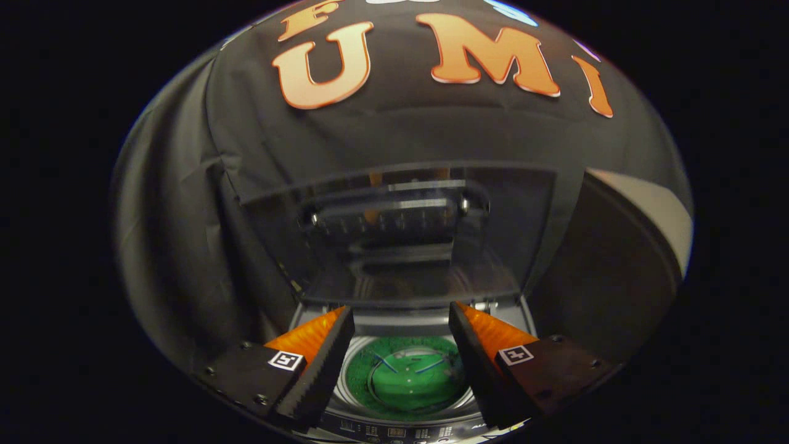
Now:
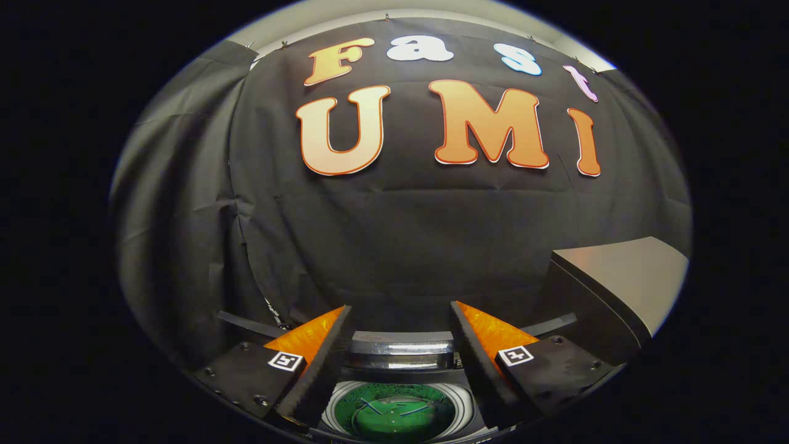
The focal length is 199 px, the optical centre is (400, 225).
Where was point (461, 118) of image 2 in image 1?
[457, 43]
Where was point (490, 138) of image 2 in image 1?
[493, 62]
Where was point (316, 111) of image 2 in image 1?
[293, 56]
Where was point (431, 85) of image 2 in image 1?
[419, 17]
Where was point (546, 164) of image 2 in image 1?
[557, 92]
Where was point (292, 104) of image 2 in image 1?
[267, 59]
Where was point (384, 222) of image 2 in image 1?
[381, 147]
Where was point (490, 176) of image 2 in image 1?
[496, 96]
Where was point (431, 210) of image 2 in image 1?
[433, 130]
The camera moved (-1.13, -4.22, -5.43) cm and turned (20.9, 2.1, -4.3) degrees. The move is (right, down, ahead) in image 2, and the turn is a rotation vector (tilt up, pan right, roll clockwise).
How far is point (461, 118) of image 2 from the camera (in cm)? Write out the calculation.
Match in image 1: (457, 43)
Lens distortion: too large to triangulate
Depth ≈ 47.7 cm
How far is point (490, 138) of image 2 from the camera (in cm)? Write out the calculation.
Match in image 1: (493, 62)
Lens distortion: too large to triangulate
Depth ≈ 48.3 cm
